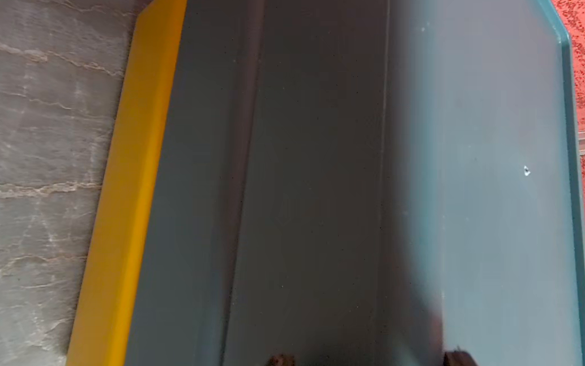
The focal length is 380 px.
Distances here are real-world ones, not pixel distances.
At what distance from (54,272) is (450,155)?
22.9cm

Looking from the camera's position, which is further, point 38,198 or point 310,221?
point 38,198

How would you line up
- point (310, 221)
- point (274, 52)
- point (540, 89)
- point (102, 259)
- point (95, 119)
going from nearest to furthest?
point (310, 221), point (274, 52), point (540, 89), point (102, 259), point (95, 119)

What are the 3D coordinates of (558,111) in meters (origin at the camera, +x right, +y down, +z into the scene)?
(0.153, -0.038, 0.191)

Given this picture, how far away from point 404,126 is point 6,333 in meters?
0.24

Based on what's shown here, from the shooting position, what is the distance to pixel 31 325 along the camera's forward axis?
0.24 m

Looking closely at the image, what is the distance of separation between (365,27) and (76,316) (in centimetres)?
23.1

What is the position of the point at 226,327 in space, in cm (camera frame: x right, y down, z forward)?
(-1.9, 4.4, 13.5)

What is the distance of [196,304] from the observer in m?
0.15

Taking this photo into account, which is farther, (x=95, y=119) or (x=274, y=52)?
(x=95, y=119)

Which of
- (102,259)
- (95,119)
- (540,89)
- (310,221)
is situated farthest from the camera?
(95,119)

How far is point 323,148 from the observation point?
11.0 centimetres

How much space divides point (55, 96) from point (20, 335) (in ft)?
0.40

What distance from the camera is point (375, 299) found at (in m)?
0.09

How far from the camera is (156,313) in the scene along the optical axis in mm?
172

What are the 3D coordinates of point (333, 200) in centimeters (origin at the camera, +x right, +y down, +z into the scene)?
(1.2, 0.4, 10.3)

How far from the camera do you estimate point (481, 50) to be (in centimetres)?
13.2

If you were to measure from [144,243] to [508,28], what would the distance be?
0.624 ft

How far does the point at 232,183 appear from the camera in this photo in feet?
0.48

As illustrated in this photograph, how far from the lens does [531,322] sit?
0.15m

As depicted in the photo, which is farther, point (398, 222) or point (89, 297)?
point (89, 297)

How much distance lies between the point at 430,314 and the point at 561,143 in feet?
0.56

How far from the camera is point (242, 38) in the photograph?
6.18 inches
